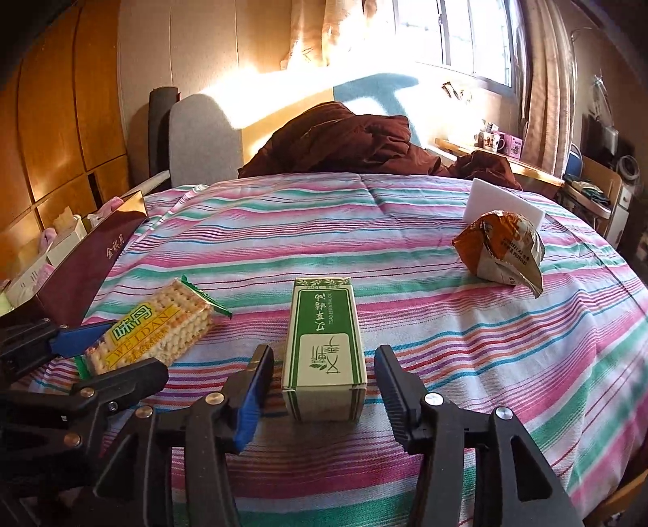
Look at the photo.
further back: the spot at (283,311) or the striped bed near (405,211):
the striped bed near (405,211)
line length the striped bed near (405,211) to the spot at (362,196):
6.8 cm
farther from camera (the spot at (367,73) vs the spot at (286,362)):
the spot at (367,73)
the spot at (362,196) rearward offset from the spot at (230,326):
18.1 cm
